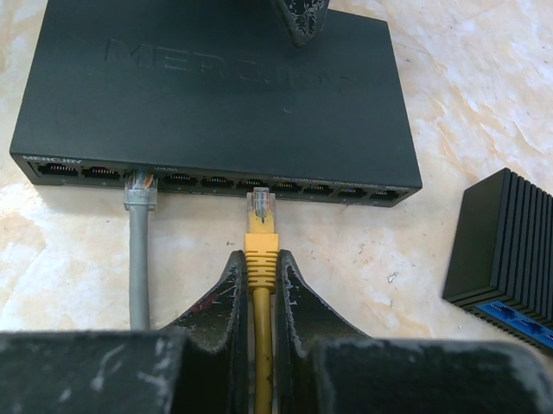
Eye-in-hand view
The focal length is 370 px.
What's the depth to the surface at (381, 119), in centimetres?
17.1 cm.
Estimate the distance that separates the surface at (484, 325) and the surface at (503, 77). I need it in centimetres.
17.3 cm.
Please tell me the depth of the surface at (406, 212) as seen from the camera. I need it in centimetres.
18.6 cm.
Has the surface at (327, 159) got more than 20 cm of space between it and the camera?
No.
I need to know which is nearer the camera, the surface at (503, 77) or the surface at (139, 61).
The surface at (139, 61).
